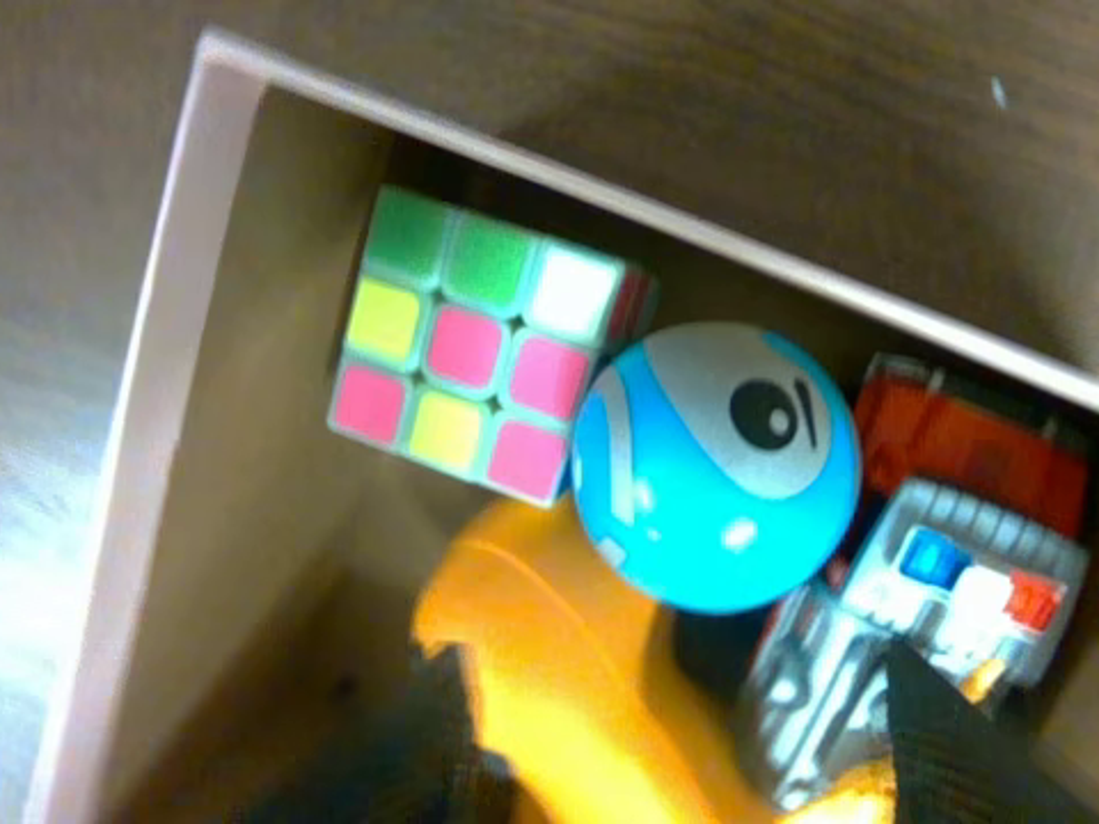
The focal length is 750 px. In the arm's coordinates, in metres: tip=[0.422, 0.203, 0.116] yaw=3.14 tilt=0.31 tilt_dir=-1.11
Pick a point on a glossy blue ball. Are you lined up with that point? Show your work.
Glossy blue ball: at (715, 461)
Where the gripper would land: (688, 564)
Gap right in the picture ≈ 0.004 m
Gap up in the picture ≈ 0.019 m
Picture right, in the arm's axes = (cos(yaw), sin(yaw)) = (cos(3.14), sin(3.14)) = (-1.000, 0.002)
Picture up, in the arm's axes = (-sin(yaw), cos(yaw)) = (-0.002, -1.000)
Move = gap right · picture right + gap up · picture up = 0.004 · (-1.000, 0.002) + 0.019 · (-0.002, -1.000) = (-0.004, -0.019) m
Target = tip + move = (0.422, 0.203) + (-0.004, -0.019) = (0.418, 0.184) m
Distance to move = √((-0.004)² + (-0.019)²) = 0.019 m
Lined up (within 0.02 m)? 0.019 < 0.02, so yes
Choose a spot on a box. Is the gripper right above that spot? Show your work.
Box: at (278, 529)
Where the gripper would land: (688, 564)
Gap right in the picture ≈ -0.108 m
Gap up in the picture ≈ -0.010 m, after correcting for the viewing angle (in raw pixels, the point is above the landing spot)
Picture right, in the arm's axes = (cos(yaw), sin(yaw)) = (cos(3.14), sin(3.14)) = (-1.000, 0.002)
Picture up, in the arm's axes = (-sin(yaw), cos(yaw)) = (-0.002, -1.000)
Move = gap right · picture right + gap up · picture up = -0.108 · (-1.000, 0.002) + (-0.010) · (-0.002, -1.000) = (0.108, 0.010) m
Target = tip + move = (0.422, 0.203) + (0.108, 0.010) = (0.530, 0.213) m
Distance to move = √(0.108² + 0.010²) = 0.108 m
Lined up (within 0.02 m)? 0.108 ≥ 0.02, so no
